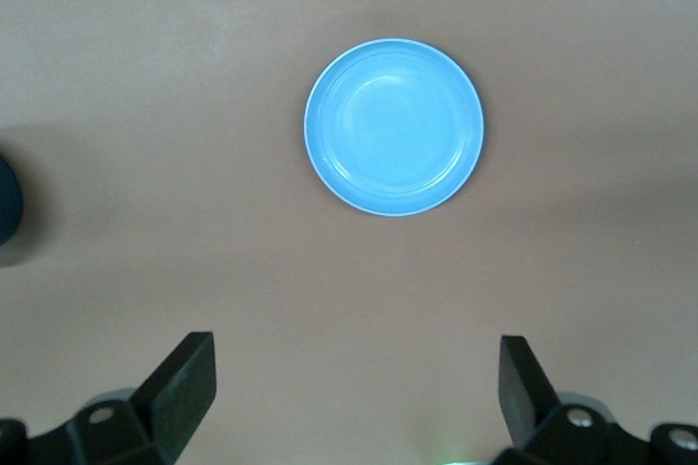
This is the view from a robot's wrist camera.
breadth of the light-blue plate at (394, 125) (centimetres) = 20.0
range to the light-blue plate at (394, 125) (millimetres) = 551
